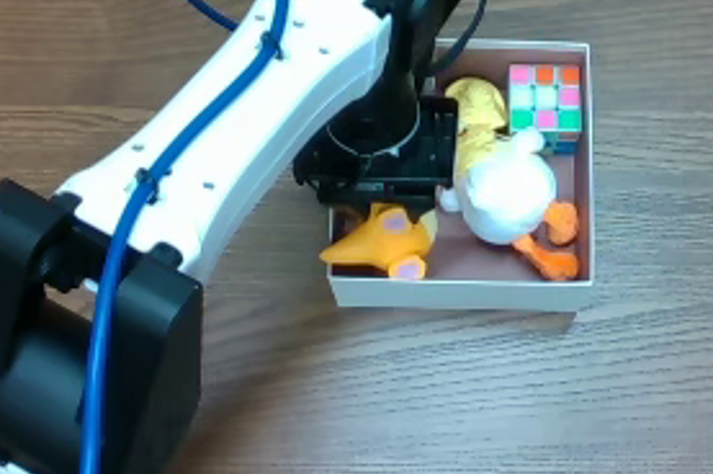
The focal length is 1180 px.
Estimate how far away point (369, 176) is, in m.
0.726
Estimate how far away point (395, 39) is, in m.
0.588
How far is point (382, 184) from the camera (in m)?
0.730
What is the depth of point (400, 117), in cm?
69.1
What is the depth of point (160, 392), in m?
0.461
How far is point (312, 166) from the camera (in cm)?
73.2
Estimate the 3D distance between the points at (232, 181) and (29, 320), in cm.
10.4
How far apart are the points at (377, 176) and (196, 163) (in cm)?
24.5
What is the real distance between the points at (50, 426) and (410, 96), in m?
0.293
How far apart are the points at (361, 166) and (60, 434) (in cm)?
28.6
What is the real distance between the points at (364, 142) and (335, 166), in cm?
4.1
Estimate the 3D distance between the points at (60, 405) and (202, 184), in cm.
10.6
